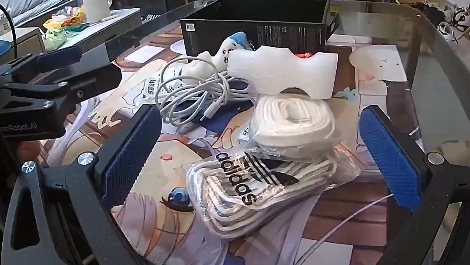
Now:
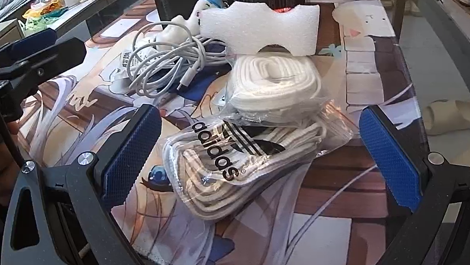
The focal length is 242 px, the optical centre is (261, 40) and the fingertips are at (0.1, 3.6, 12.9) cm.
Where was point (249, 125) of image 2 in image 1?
[268, 158]
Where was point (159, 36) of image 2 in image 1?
[186, 69]
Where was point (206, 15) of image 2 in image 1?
[234, 56]
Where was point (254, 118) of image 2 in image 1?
[274, 152]
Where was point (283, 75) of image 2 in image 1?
[302, 116]
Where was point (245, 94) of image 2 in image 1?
[267, 131]
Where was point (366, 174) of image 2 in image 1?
[369, 207]
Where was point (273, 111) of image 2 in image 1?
[291, 148]
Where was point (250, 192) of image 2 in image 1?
[264, 216]
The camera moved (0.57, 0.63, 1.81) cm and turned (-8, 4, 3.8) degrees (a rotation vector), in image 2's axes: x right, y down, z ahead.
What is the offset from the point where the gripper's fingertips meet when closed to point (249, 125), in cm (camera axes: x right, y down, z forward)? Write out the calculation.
Match in image 1: (268, 158)
Lens distortion: too large to triangulate
Depth ≈ 13.4 cm
Right of the camera ≈ -0.7 cm
Down from the camera ≈ 4.9 cm
Offset = (right, down, depth) − fingertips = (-0.7, 4.9, 13.4) − (0.1, 3.6, 12.9) = (-0.8, 1.3, 0.5) cm
Between the fingers? maybe
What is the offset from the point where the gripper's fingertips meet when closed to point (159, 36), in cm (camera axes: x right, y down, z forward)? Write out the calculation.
Match in image 1: (186, 69)
Lens distortion: too large to triangulate
Depth ≈ 24.1 cm
Right of the camera ≈ -10.8 cm
Down from the camera ≈ -0.4 cm
Offset = (right, down, depth) − fingertips = (-10.8, -0.4, 24.1) − (0.1, 3.6, 12.9) = (-10.9, -4.0, 11.2) cm
Between the fingers? no
